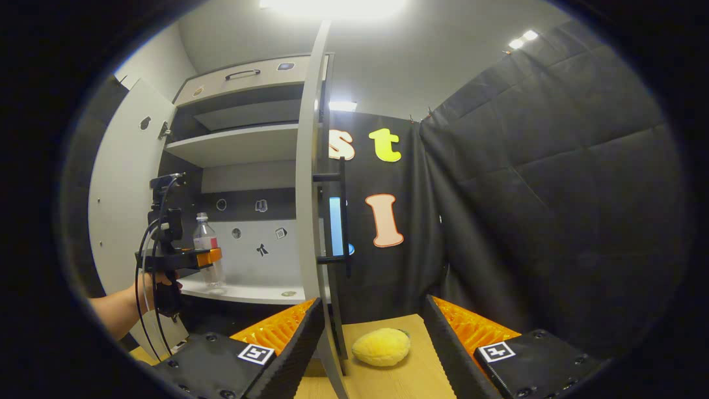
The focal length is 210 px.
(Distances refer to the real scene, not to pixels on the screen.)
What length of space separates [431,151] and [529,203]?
2.291 ft

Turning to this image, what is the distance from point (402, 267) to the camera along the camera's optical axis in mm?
967

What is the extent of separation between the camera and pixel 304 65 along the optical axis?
0.460 meters

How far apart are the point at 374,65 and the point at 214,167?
1.524m

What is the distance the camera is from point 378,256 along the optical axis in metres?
0.953

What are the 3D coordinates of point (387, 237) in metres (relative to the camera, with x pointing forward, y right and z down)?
(0.978, 0.161, 0.210)

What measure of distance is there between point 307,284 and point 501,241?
31.42 inches

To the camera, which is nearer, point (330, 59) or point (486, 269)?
point (330, 59)

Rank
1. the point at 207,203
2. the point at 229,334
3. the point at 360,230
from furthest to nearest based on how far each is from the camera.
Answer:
the point at 360,230, the point at 207,203, the point at 229,334

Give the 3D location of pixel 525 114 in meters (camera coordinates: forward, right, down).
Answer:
(0.521, 0.628, -0.386)

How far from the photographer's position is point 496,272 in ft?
2.181

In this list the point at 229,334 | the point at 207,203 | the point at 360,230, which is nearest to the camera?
the point at 229,334

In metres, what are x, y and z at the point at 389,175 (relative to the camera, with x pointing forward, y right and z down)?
(1.081, 0.186, -0.146)

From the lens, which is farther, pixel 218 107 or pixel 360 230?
pixel 360 230

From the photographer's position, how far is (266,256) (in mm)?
630

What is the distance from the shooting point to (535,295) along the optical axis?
0.454 m

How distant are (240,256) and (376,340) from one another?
533 mm

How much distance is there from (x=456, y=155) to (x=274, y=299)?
1012mm

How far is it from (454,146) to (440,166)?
16.3 cm

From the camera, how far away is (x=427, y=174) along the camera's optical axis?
1.110 meters

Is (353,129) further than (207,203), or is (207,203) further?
(353,129)

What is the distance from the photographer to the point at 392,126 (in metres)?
1.206

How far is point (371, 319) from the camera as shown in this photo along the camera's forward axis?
35.81 inches
